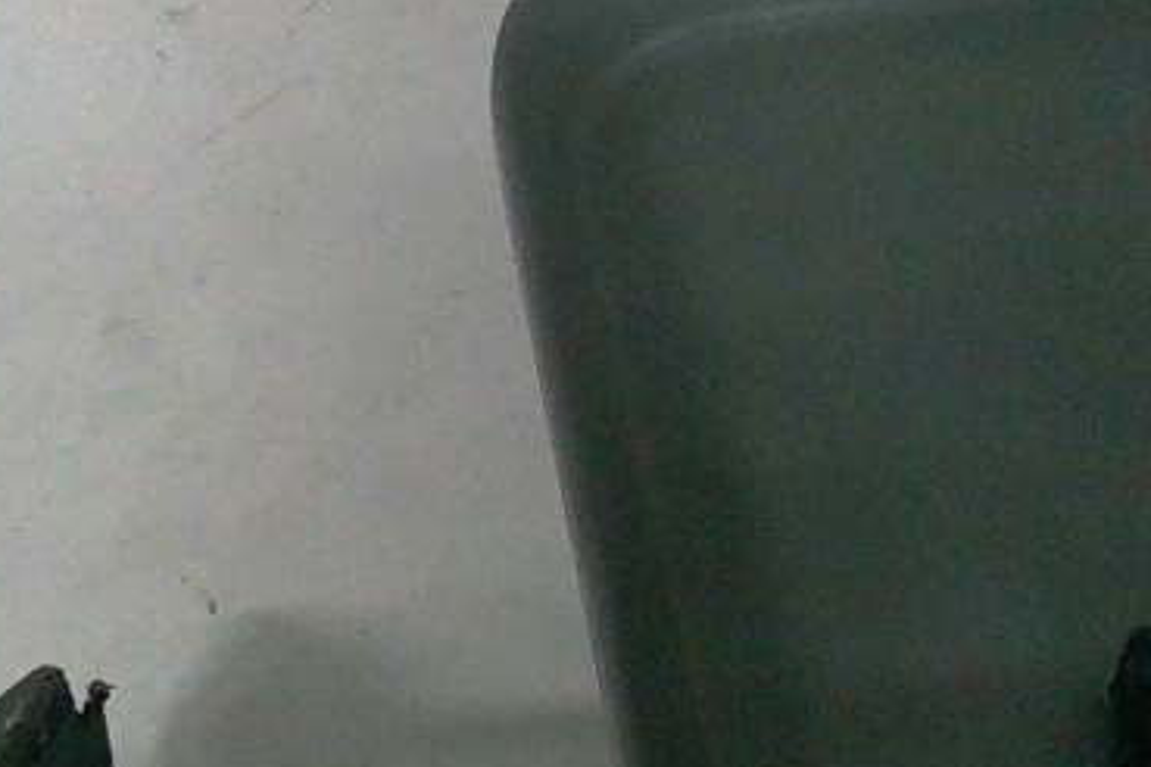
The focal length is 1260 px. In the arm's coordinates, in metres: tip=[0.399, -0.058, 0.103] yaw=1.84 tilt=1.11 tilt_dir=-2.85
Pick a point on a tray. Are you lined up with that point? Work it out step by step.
Tray: pixel (977, 188)
Going straight down, the gripper lands at: (576, 726)
Offset right in the picture ≈ 0.048 m
Offset up in the picture ≈ 0.058 m
Picture right, in the arm's axes = (cos(yaw), sin(yaw)) = (cos(1.84), sin(1.84)) = (-0.266, 0.964)
Picture up, in the arm's axes = (-sin(yaw), cos(yaw)) = (-0.964, -0.266)
Move = offset right × picture right + offset up × picture up = 0.048 × (-0.266, 0.964) + 0.058 × (-0.964, -0.266) = (-0.069, 0.031) m
Target = tip + move = (0.399, -0.058) + (-0.069, 0.031) = (0.330, -0.027) m
Distance to move = √((-0.069)² + 0.031²) = 0.076 m
Lined up (within 0.02 m)? 0.076 ≥ 0.02, so no
